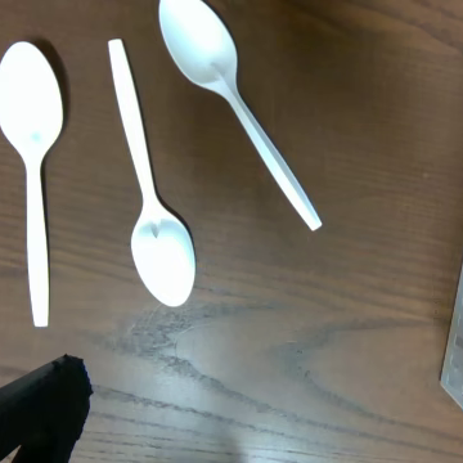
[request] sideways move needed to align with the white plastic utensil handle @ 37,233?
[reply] 14.8 centimetres left, approximately.
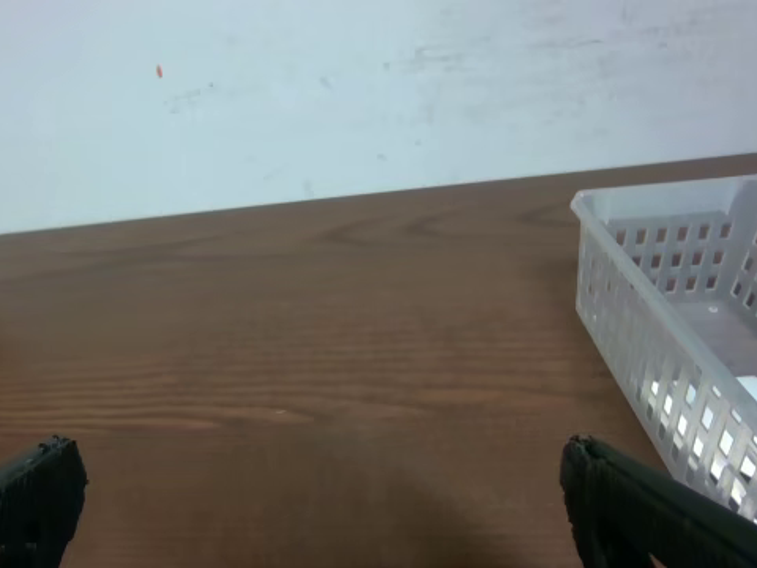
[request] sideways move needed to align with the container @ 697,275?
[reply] 26.9 centimetres right, approximately.
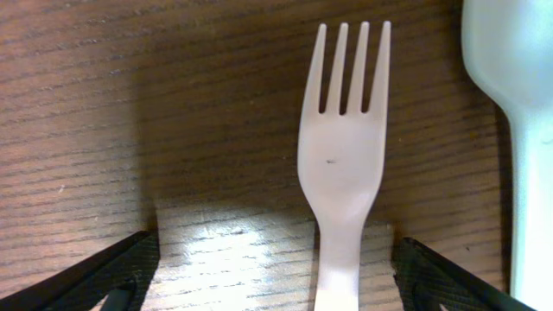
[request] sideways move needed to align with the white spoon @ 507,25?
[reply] 6.3 centimetres right, approximately.
